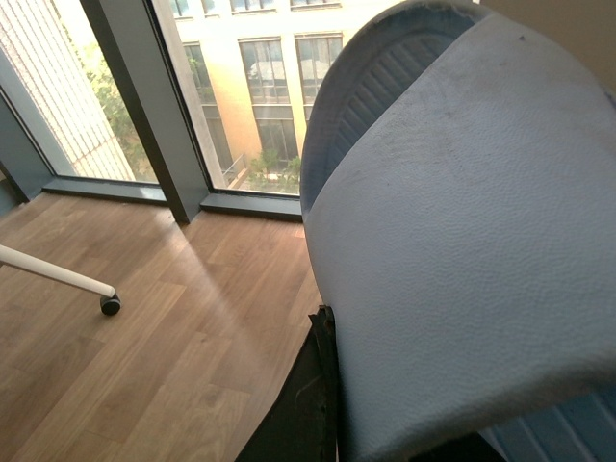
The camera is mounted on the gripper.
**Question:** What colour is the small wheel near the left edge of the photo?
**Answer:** Black

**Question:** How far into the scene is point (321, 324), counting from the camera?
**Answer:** 3.1 in

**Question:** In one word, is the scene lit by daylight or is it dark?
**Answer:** Daylight

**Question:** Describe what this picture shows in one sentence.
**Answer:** A pale blue-grey slide sandal fills the right side of the view, above a wood-look floor in a room with tall windows facing another building.

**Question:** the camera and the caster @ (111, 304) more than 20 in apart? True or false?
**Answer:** true

